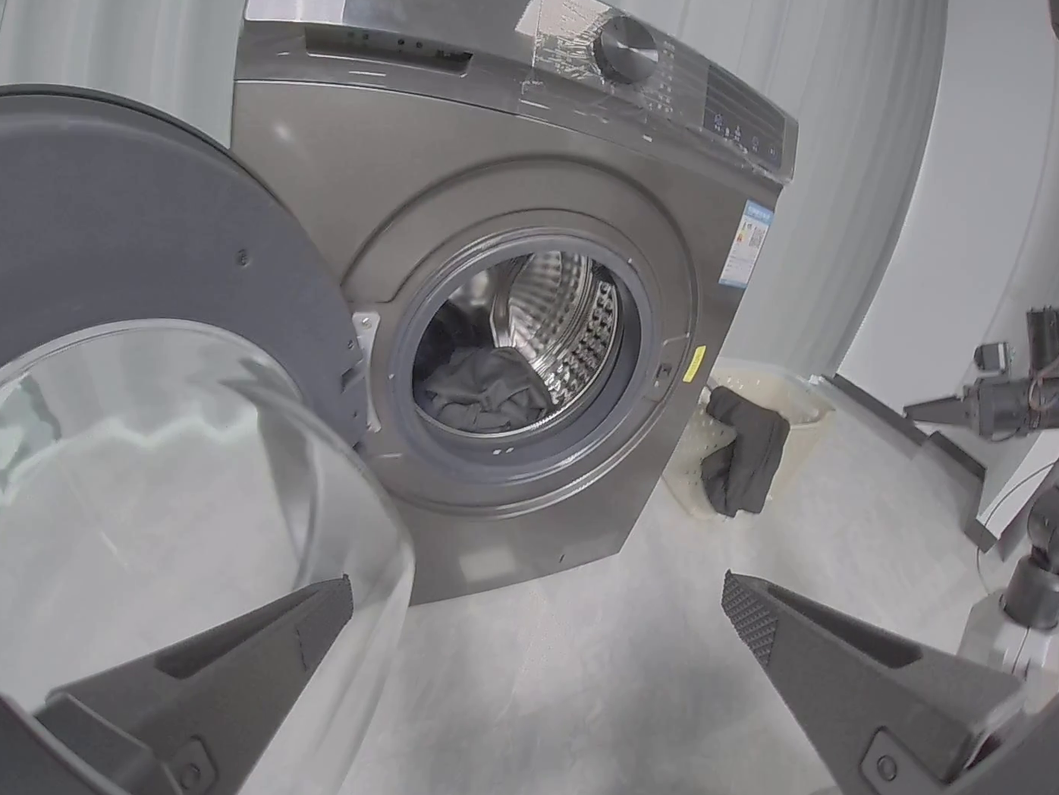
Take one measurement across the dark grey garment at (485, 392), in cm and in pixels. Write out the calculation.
Real size ~ 13.7 cm
Opposite edges: (485, 348), (485, 432)
Apparent size = 432 - 348 = 84 px
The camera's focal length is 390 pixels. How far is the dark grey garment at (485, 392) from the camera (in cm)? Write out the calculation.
Distance = focal length * real size / apparent size = 390 * 13.7 / 84 = 63.6 cm
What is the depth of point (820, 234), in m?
1.393
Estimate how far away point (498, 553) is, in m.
0.607
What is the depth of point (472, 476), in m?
0.493
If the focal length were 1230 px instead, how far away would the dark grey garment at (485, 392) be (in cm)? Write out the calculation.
Distance = focal length * real size / apparent size = 1230 * 13.7 / 84 = 200.6 cm
